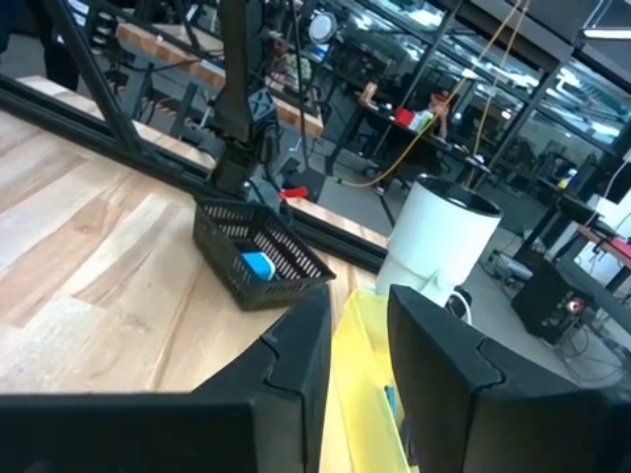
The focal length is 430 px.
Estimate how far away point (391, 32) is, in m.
3.920
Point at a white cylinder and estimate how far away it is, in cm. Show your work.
Pixel: (450, 218)
Endpoints: (395, 228), (474, 264)
Size in pixels = sqrt((474 - 395)^2 + (264 - 228)^2) = 87 px
Actual size: about 9.7 cm
Distance from the camera = focal length * actual size / size in pixels = 430 * 9.7 / 87 = 47.9 cm
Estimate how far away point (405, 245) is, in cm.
48.5
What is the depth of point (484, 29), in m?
3.874
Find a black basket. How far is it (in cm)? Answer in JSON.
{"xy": [239, 227], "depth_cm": 54.8}
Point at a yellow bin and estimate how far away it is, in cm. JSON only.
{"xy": [362, 372], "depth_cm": 36.9}
